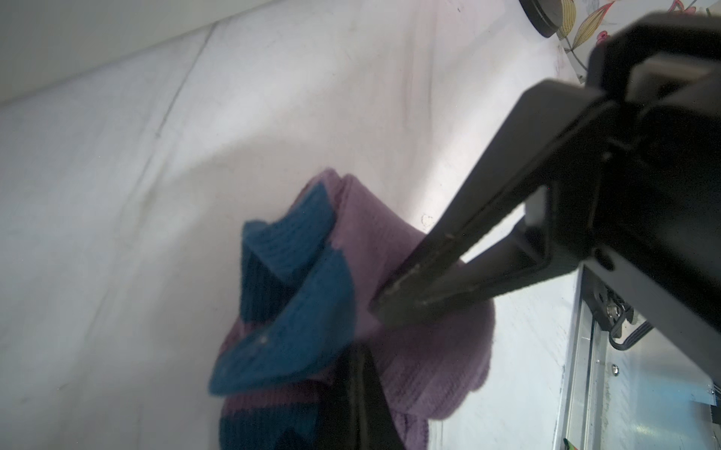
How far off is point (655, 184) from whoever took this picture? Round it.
~6 centimeters.

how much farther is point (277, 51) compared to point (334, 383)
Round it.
~4 centimeters.

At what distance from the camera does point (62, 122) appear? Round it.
~7 centimeters.

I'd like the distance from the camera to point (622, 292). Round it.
~8 centimeters.

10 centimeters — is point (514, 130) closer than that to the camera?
Yes.

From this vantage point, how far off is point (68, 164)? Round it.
~7 centimeters.

